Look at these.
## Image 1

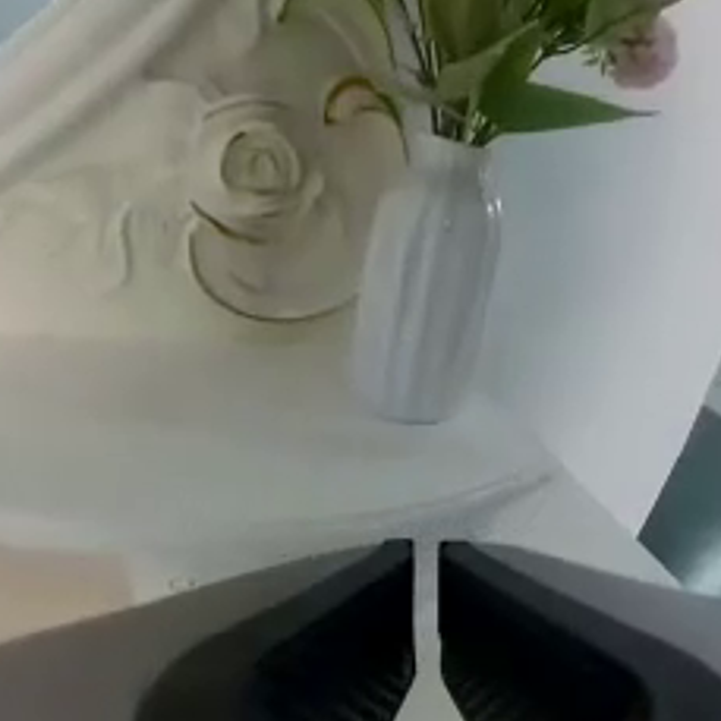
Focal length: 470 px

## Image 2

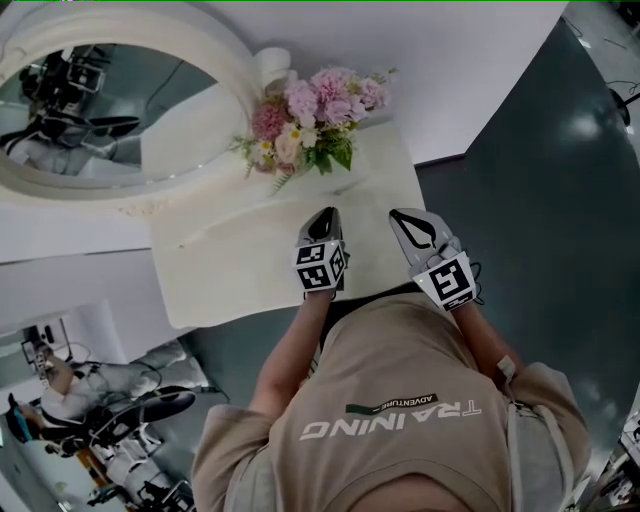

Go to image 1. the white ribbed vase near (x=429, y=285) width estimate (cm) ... 5.5
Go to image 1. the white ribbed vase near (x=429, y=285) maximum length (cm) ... 12.1
